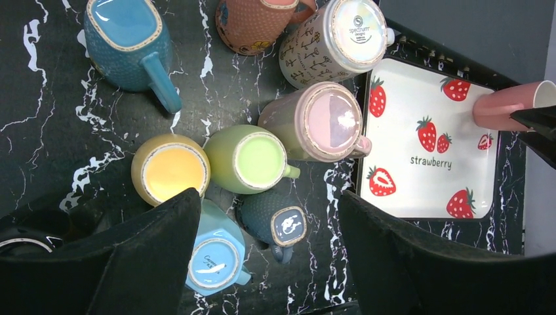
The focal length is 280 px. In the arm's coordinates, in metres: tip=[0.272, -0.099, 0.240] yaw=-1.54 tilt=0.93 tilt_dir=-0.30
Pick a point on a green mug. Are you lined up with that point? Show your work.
Green mug: pixel (244, 149)
Going straight down, the gripper lands at: (198, 171)
Gap right in the picture ≈ 0.027 m
Gap up in the picture ≈ 0.026 m
Picture right, in the arm's axes = (cos(yaw), sin(yaw)) = (cos(-1.54), sin(-1.54)) = (0.031, -1.000)
Picture up, in the arm's axes = (-sin(yaw), cos(yaw)) = (1.000, 0.031)
Move = gap right × picture right + gap up × picture up = 0.027 × (0.031, -1.000) + 0.026 × (1.000, 0.031) = (0.027, -0.026) m
New position = tip + move = (0.272, -0.099) + (0.027, -0.026) = (0.299, -0.125) m
Distance to move = √(0.027² + (-0.026)²) = 0.037 m
Lined up (within 0.02 m)? 0.037 ≥ 0.02, so no
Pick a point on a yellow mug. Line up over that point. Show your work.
Yellow mug: pixel (170, 167)
Going straight down, the gripper lands at: (198, 171)
Gap right in the picture ≈ -0.040 m
Gap up in the picture ≈ 0.010 m
Picture right, in the arm's axes = (cos(yaw), sin(yaw)) = (cos(-1.54), sin(-1.54)) = (0.031, -1.000)
Picture up, in the arm's axes = (-sin(yaw), cos(yaw)) = (1.000, 0.031)
Move = gap right × picture right + gap up × picture up = -0.040 × (0.031, -1.000) + 0.010 × (1.000, 0.031) = (0.009, 0.040) m
New position = tip + move = (0.272, -0.099) + (0.009, 0.040) = (0.281, -0.059) m
Distance to move = √(0.009² + 0.040²) = 0.041 m
Lined up to begin with (within 0.02 m)? 0.041 ≥ 0.02, so no
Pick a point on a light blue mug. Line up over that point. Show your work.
Light blue mug: pixel (126, 29)
Going straight down, the gripper lands at: (198, 171)
Gap right in the picture ≈ -0.074 m
Gap up in the picture ≈ 0.121 m
Picture right, in the arm's axes = (cos(yaw), sin(yaw)) = (cos(-1.54), sin(-1.54)) = (0.031, -1.000)
Picture up, in the arm's axes = (-sin(yaw), cos(yaw)) = (1.000, 0.031)
Move = gap right × picture right + gap up × picture up = -0.074 × (0.031, -1.000) + 0.121 × (1.000, 0.031) = (0.119, 0.078) m
New position = tip + move = (0.272, -0.099) + (0.119, 0.078) = (0.391, -0.021) m
Distance to move = √(0.119² + 0.078²) = 0.142 m
Lined up to begin with (within 0.02 m)? 0.142 ≥ 0.02, so no
